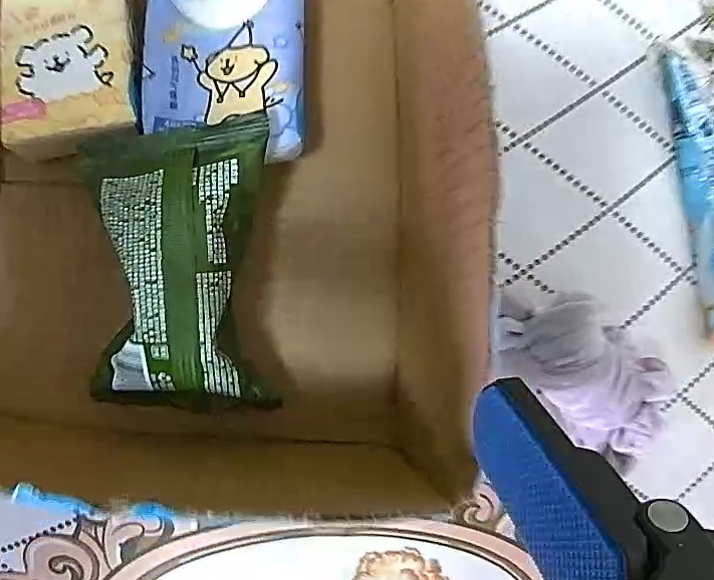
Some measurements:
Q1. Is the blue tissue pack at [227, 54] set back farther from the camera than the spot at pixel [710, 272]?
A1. no

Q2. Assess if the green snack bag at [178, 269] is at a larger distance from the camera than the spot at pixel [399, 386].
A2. no

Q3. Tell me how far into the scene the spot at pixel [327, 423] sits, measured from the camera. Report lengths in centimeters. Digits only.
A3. 28.8

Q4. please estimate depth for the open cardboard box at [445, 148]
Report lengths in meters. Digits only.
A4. 0.228

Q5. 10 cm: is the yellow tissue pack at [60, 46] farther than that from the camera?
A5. yes

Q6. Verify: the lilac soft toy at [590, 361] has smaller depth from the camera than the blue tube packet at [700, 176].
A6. yes

